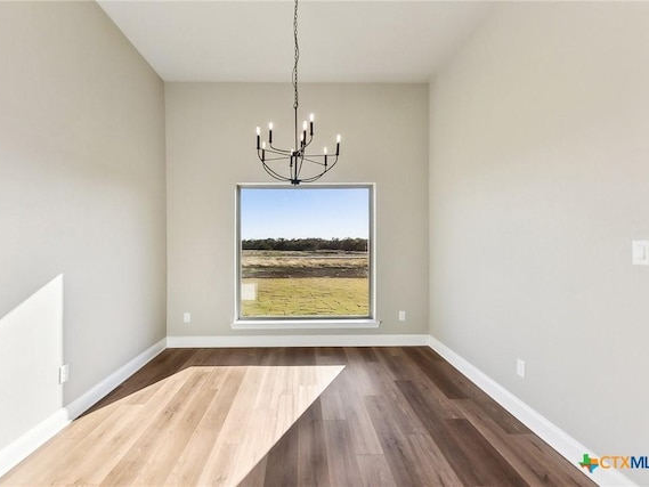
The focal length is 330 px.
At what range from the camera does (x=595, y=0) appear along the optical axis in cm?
180

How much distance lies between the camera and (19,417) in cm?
182

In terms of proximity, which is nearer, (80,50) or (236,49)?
(80,50)

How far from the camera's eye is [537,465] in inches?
74.6

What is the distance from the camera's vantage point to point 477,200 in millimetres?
2971

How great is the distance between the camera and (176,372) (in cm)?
312

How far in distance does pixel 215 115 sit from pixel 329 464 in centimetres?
365

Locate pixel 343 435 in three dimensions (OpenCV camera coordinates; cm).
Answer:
(12, 124, 214)

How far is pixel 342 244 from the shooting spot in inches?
165

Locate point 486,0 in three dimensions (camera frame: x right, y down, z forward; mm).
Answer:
(1261, -1901, 2639)

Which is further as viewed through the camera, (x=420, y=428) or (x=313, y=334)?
(x=313, y=334)

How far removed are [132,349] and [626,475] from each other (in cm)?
358

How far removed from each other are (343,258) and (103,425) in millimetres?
2866

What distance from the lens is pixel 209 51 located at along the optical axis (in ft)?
10.6

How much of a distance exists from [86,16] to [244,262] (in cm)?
268

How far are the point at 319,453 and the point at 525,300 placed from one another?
5.56 feet

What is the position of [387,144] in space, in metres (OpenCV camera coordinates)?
(0.74, -1.19, 4.00)

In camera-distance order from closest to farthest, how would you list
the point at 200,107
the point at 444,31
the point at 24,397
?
the point at 24,397, the point at 444,31, the point at 200,107

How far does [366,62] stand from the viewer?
3.49 m

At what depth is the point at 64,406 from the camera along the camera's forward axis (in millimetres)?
2178

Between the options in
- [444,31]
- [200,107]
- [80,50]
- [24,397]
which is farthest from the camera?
[200,107]

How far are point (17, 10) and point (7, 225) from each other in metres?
1.23

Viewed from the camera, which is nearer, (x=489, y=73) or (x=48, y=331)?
(x=48, y=331)
